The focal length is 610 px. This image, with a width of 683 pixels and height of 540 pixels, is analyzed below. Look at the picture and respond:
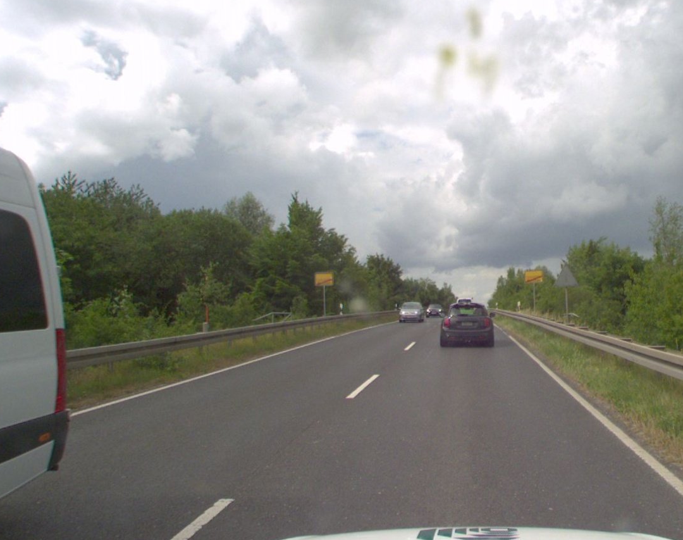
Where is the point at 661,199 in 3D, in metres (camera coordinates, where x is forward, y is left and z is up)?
(32.48, -18.32, 4.00)

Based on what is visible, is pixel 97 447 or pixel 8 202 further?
pixel 97 447

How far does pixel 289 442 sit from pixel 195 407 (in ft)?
9.80

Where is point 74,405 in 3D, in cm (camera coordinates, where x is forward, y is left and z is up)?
(479, 183, -97)

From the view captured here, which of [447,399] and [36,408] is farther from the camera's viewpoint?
[447,399]

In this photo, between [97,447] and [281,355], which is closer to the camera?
[97,447]

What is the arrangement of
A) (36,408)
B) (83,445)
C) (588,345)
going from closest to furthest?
(36,408)
(83,445)
(588,345)

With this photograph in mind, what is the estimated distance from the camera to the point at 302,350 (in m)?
19.2

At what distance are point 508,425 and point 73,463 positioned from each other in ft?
15.0

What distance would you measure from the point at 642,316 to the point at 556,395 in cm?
807

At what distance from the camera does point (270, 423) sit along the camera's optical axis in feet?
26.1

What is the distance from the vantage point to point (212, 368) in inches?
570

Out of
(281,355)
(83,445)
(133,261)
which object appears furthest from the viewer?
(281,355)

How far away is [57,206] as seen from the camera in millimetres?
4938

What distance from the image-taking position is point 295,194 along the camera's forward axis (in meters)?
46.3

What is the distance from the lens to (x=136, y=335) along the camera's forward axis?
18.6 feet

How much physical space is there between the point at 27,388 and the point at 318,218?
38370 mm

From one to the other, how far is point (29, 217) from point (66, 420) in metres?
1.40

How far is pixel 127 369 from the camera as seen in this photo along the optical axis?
18.0 ft

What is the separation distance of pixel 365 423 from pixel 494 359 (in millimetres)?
7979

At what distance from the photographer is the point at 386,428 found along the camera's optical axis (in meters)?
7.26

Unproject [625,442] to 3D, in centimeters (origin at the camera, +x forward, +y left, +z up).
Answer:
(586, -295, -176)

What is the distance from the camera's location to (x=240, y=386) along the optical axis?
11555 millimetres
